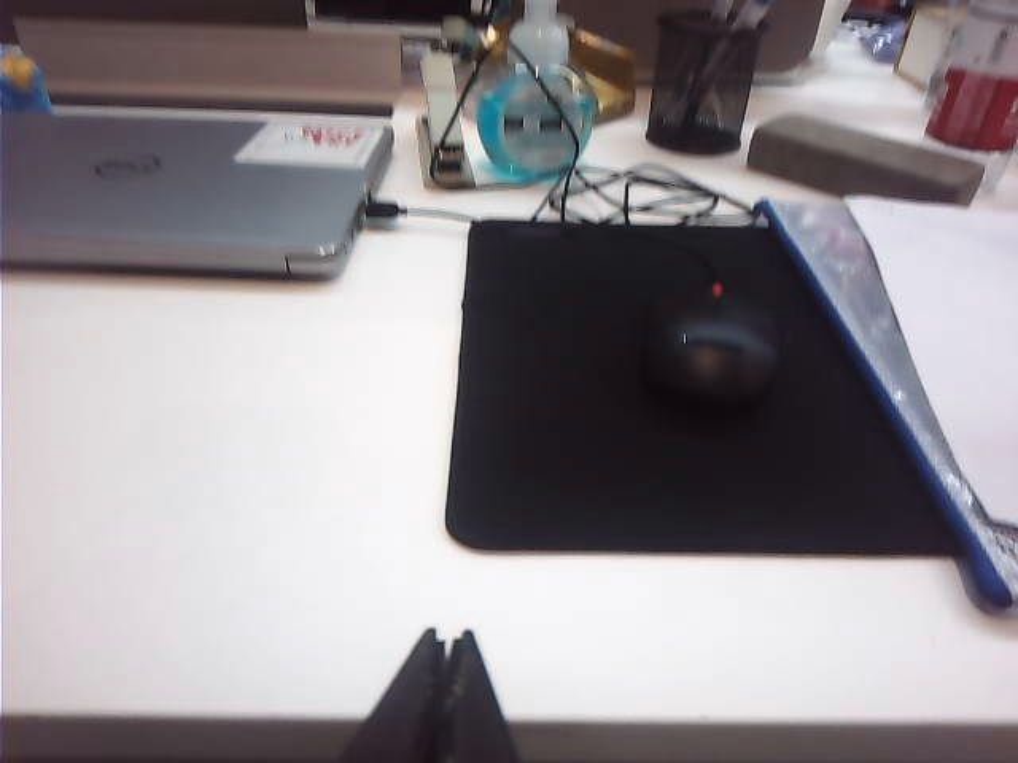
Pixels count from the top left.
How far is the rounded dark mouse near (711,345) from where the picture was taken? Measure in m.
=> The camera is separated from the rounded dark mouse near (711,345) by 0.322 m.
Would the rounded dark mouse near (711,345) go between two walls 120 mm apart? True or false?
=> true
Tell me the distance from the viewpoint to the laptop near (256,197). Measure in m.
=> From where the picture was taken, the laptop near (256,197) is about 0.454 m away.
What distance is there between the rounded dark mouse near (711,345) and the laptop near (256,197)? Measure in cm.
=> The actual distance between the rounded dark mouse near (711,345) and the laptop near (256,197) is close to 29.9 cm.
